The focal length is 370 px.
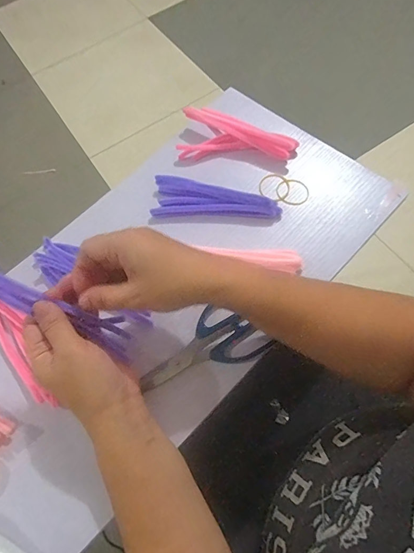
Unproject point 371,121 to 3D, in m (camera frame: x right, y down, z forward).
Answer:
(0.885, -0.831, 1.984)

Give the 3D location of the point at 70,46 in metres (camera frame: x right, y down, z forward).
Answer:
(-0.628, -1.054, 1.695)

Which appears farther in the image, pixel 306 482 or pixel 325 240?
pixel 325 240

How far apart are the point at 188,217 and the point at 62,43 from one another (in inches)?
67.58

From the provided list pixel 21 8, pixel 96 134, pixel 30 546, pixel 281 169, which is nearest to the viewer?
pixel 30 546

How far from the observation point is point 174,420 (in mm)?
349

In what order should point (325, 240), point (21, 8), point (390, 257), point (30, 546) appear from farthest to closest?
point (21, 8), point (390, 257), point (325, 240), point (30, 546)

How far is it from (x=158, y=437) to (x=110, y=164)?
3.979ft

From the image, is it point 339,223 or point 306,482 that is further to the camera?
point 339,223

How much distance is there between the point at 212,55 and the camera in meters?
1.998

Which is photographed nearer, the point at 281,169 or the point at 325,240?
the point at 325,240

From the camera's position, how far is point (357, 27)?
1.762 metres

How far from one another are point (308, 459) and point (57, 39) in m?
1.973

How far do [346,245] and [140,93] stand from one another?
1317 millimetres

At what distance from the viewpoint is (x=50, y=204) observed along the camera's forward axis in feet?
4.461

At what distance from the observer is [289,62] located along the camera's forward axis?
1.971m

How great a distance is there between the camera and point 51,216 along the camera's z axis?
1.351m

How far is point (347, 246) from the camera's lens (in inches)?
16.14

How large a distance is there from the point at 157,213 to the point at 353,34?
1.890m

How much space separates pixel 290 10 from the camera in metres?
1.846

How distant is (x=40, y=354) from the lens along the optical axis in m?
0.296

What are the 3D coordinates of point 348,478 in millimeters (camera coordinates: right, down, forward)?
(120, 170, 309)

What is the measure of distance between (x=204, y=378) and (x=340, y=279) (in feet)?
2.974
